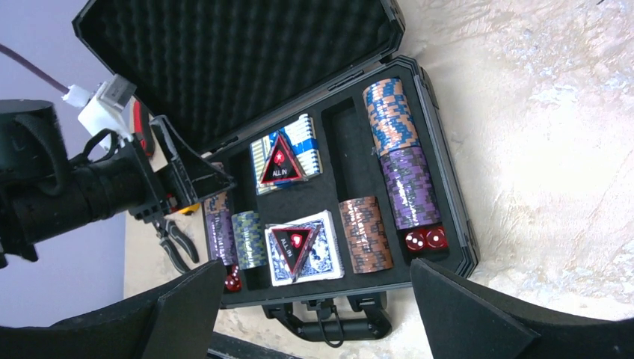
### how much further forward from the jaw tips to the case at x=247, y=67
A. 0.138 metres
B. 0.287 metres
B.

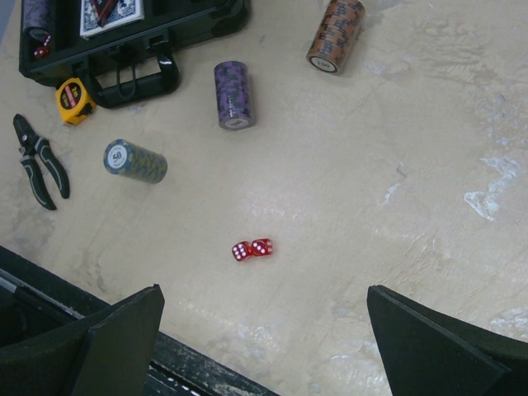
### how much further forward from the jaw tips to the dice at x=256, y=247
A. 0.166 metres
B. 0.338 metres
A.

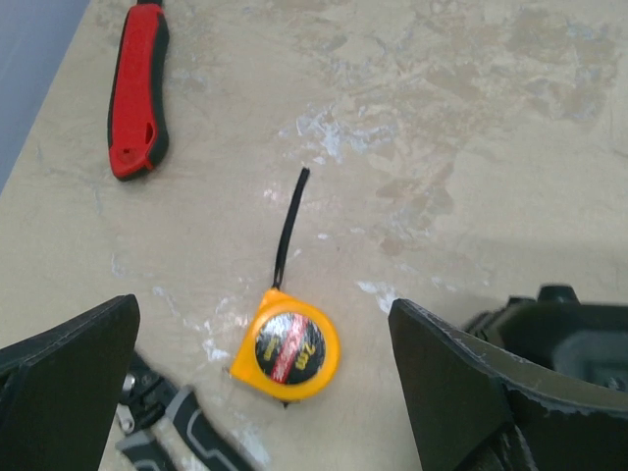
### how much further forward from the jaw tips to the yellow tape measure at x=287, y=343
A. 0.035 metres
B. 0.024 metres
A.

